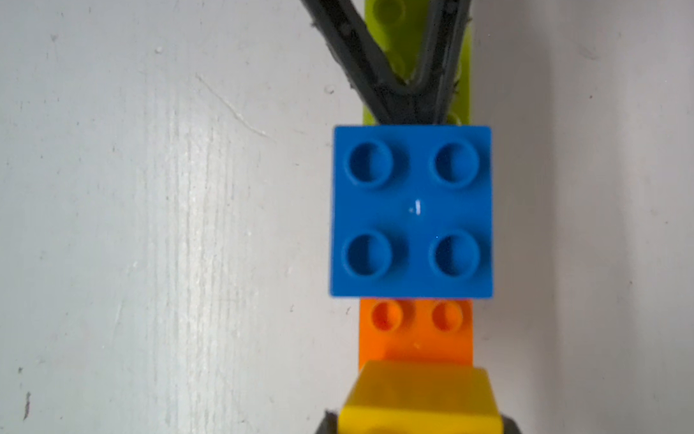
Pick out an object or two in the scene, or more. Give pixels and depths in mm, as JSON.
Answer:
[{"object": "yellow brick", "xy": [420, 415], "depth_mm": 81}, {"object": "orange brick", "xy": [416, 341], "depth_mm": 102}, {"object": "blue brick", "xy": [412, 210], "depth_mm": 80}]

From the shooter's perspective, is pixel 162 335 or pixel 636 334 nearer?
pixel 636 334

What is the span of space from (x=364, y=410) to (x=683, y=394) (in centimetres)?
15.0

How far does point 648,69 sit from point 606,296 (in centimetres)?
9.1

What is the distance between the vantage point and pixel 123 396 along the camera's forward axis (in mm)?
193

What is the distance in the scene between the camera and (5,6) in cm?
21.6

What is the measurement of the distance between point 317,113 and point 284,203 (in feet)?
0.126

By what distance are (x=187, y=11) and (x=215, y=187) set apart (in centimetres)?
7.5

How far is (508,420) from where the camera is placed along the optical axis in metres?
0.087

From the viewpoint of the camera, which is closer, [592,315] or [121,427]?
[592,315]

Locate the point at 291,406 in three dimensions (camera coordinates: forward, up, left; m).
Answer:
(0.181, -0.071, 0.021)

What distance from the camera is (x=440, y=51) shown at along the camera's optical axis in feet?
0.318

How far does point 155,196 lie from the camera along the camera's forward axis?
197mm

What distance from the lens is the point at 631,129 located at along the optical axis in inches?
6.39

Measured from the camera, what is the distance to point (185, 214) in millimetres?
194

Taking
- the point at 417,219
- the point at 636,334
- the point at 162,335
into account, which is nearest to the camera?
the point at 417,219

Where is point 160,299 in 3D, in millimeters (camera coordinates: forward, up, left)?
(193, -31, 75)

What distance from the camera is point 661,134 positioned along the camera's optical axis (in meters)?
0.160
